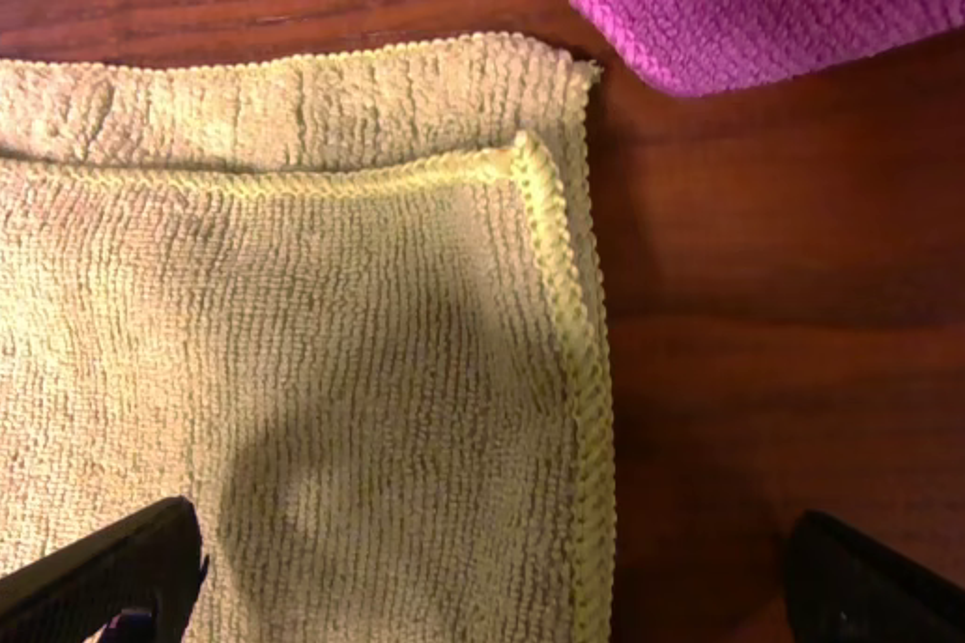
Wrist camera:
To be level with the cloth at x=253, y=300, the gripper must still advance 0.036 metres.
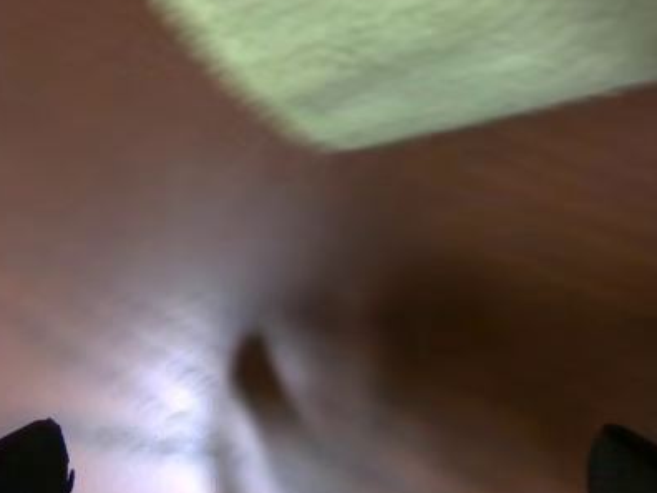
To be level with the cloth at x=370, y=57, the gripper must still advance 0.058 metres.
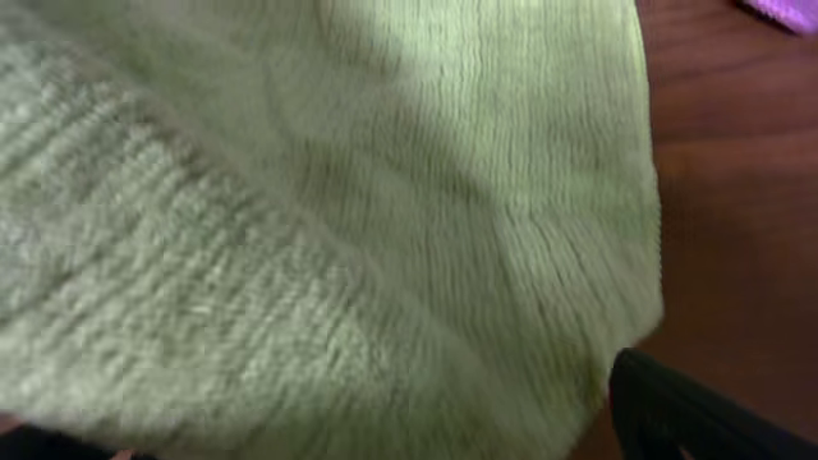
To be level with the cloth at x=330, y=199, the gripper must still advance 0.069 metres.
